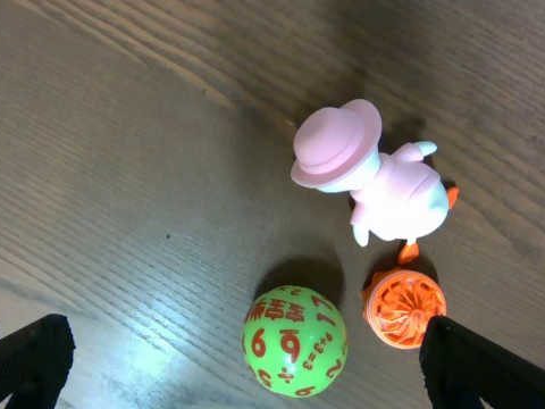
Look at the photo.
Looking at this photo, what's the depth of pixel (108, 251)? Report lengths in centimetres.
26.0 cm
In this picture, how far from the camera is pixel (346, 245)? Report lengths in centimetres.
27.3 cm
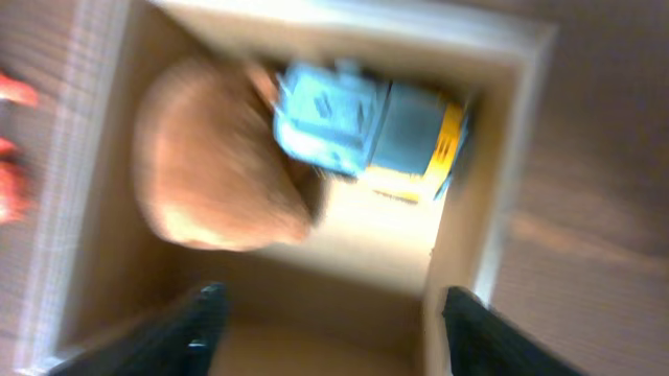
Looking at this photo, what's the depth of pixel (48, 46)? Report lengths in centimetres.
27.1 cm
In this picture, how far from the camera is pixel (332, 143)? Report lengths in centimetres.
16.9 cm
